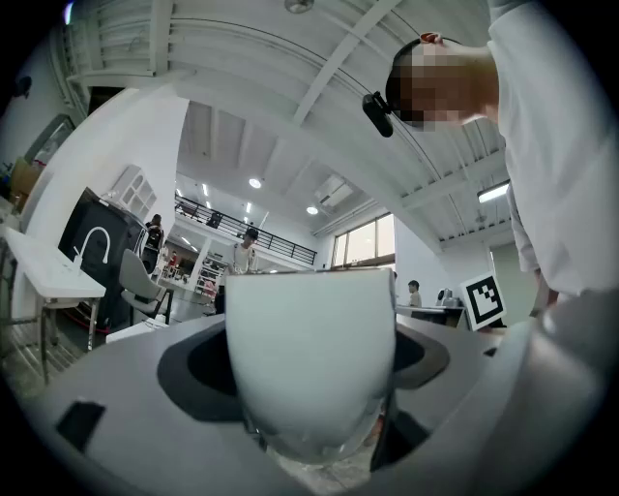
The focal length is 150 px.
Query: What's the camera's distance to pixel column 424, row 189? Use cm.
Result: 167.0
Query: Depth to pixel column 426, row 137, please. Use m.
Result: 1.089
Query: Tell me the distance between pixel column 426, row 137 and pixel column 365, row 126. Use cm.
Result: 68.0
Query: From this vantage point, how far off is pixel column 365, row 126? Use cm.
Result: 122.2
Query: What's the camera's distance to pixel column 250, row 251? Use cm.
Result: 195.7
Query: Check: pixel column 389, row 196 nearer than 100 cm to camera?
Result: no
